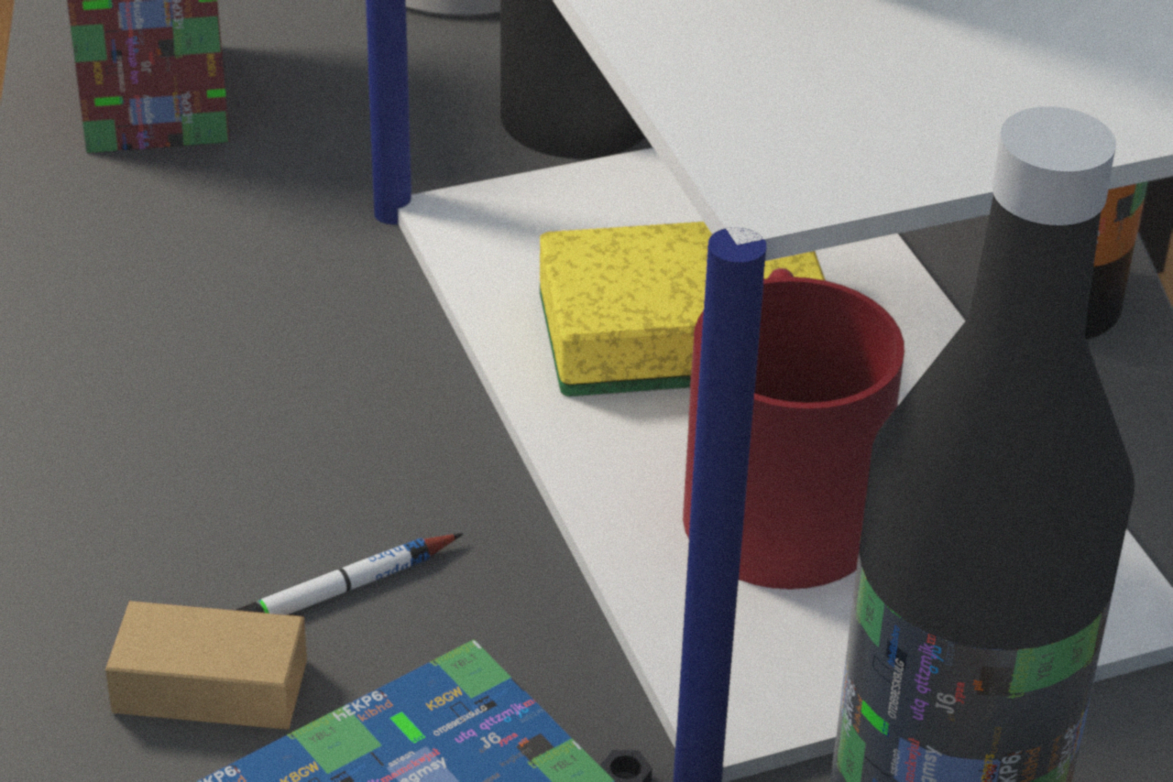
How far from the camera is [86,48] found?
1.134 meters

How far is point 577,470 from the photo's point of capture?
0.995 m

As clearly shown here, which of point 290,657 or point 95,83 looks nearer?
point 290,657

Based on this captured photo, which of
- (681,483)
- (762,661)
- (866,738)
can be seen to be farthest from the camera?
(681,483)

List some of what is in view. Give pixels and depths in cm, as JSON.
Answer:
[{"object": "pen", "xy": [350, 577], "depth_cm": 94.7}, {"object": "bottle", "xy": [995, 502], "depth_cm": 69.9}]

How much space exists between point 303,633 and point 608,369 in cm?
18.4

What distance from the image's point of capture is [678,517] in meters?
0.975

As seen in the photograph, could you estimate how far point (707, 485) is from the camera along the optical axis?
77.9 cm

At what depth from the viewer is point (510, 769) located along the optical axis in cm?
84.6

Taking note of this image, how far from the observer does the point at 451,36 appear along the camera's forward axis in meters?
1.255

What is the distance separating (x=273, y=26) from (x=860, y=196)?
57.6 cm

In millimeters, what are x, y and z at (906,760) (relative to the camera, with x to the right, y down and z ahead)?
(97, 112, 765)

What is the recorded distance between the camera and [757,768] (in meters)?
0.885

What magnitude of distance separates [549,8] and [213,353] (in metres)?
0.219

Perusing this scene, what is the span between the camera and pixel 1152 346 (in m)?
1.076

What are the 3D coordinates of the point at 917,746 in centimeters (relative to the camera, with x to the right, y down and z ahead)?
(10.0, 10.7, 75.9)

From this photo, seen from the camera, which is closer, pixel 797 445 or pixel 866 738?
pixel 866 738

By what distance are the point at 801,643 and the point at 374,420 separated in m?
0.211
